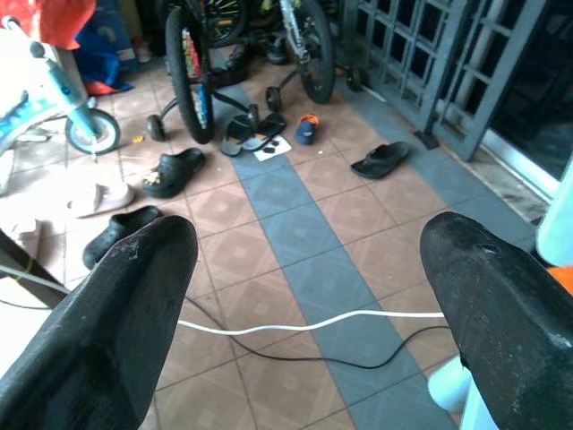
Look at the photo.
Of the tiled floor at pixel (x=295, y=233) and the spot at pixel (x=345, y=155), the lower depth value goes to the tiled floor at pixel (x=295, y=233).
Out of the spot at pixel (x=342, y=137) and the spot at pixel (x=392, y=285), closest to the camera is the spot at pixel (x=392, y=285).
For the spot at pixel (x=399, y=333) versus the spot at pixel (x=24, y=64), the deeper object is the spot at pixel (x=24, y=64).
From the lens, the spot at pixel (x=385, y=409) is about seven hundred fifty-seven millimetres away.
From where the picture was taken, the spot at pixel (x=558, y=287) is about sixty-five millimetres away.
